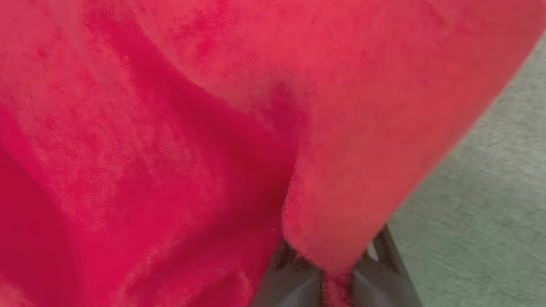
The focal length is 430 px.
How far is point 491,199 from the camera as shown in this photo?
0.439ft

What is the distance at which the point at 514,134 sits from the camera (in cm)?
13.5

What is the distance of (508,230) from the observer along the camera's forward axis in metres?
0.13

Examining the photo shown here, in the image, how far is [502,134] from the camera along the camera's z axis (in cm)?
13.5

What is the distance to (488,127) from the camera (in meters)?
0.14

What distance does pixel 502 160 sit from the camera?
0.13 meters

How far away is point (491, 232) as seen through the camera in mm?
133

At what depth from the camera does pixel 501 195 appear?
13.3 cm
